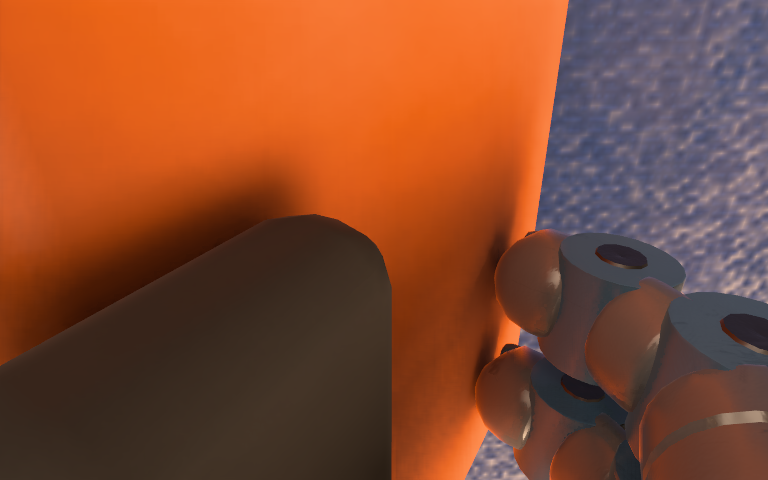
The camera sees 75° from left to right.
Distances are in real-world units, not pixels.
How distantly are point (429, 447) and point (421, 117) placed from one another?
65 millimetres

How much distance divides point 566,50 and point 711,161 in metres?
0.08

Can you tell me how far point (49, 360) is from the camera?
0.02m

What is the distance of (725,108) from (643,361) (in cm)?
15.7

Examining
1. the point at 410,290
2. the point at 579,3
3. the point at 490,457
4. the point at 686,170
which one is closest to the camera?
the point at 410,290

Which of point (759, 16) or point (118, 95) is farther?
point (759, 16)

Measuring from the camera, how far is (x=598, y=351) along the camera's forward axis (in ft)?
0.27

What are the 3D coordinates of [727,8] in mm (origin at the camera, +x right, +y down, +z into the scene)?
(116, -79, 170)

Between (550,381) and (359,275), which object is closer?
(359,275)

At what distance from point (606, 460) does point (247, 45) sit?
0.297 feet

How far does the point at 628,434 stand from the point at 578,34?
0.14 metres

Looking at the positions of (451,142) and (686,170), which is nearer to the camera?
(451,142)

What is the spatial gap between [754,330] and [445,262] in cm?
4.4

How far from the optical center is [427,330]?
0.261 feet

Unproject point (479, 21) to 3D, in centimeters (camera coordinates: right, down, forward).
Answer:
(1.3, -3.0, 7.0)

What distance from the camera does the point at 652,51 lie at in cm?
17.5

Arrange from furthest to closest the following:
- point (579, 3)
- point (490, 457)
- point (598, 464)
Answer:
point (490, 457)
point (579, 3)
point (598, 464)

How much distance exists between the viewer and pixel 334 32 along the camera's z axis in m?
0.04

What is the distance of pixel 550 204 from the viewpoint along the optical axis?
7.89 inches

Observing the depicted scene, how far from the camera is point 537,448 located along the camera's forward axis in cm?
10.3

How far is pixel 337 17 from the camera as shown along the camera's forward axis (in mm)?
42

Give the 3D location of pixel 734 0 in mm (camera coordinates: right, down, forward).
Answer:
(118, -81, 169)

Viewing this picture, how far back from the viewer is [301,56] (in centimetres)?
3.9
